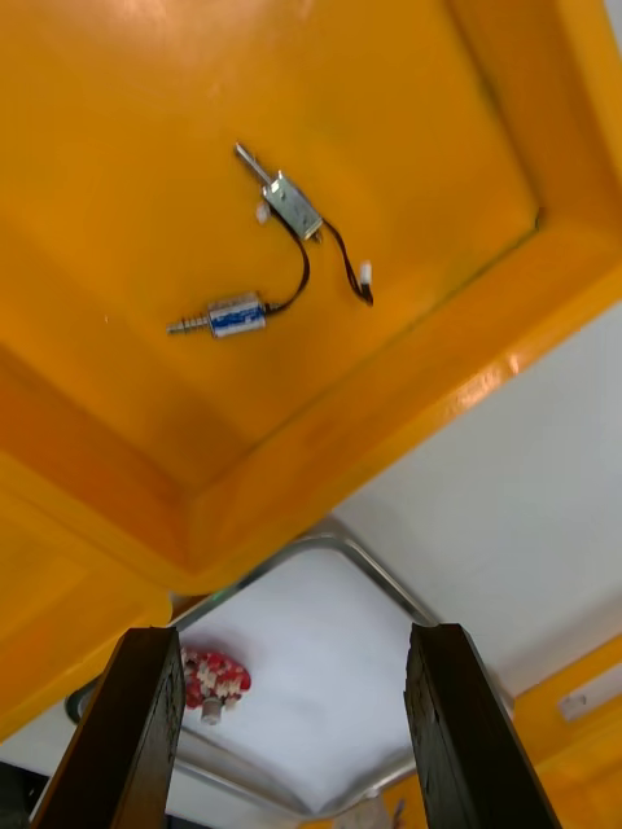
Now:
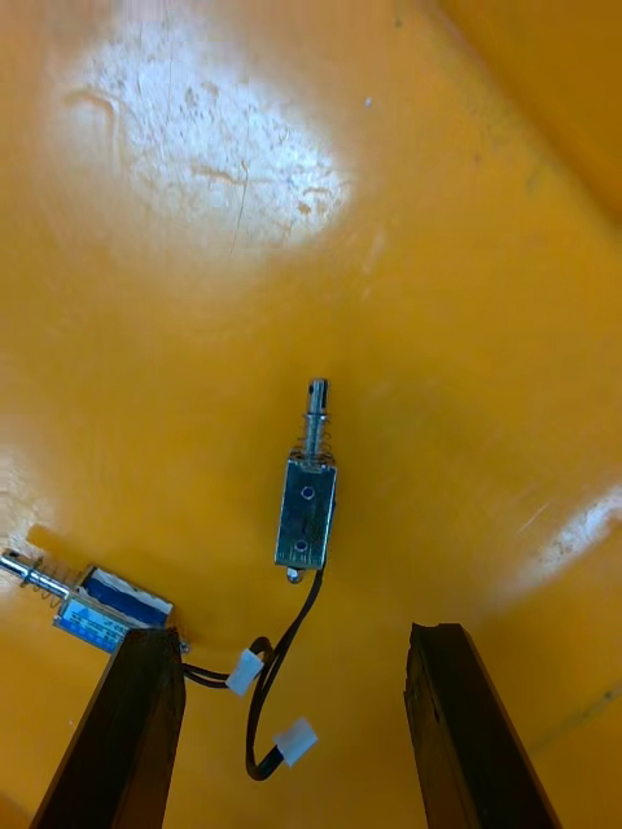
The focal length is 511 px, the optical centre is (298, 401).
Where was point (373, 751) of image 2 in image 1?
[276, 354]
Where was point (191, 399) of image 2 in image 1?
[182, 97]
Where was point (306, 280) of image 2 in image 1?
[263, 21]
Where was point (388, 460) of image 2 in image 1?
[302, 158]
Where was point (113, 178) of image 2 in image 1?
out of view
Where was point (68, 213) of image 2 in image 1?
out of view
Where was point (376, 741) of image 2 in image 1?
[278, 348]
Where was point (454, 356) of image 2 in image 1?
[347, 92]
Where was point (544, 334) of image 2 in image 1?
[401, 86]
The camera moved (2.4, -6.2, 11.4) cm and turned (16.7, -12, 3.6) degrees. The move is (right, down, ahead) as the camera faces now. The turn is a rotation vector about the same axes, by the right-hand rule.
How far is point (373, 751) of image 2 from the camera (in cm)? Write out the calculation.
Match in image 1: (276, 354)
Lens distortion: small
Corrected for the turn = (276, 354) rotated by (-16.7, 12, -3.6) degrees = (387, 503)
Shift in y = 503 - 751 = -248 px
Pixels from centre = 503 - 401 = 102 px
Depth = (focal length × move down - pixels from centre × move ahead) / shift = (511 × (-6.2) - 102 × 11.4) / (-248) = (-3168.2 - 1162.8) / (-248) = -4331 / (-248) = 17.5 cm
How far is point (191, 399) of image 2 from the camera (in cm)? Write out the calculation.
Match in image 1: (182, 97)
Lens distortion: small
Corrected for the turn = (182, 97) rotated by (-16.7, 12, -3.6) degrees = (286, 282)
Shift in y = 282 - 399 = -117 px
Pixels from centre = 282 - 401 = -119 px
Depth = (focal length × move down - pixels from centre × move ahead) / shift = (511 × (-6.2) - (-119) × 11.4) / (-117) = (-3168.2 - (-1356.6)) / (-117) = -1811.6 / (-117) = 15.5 cm
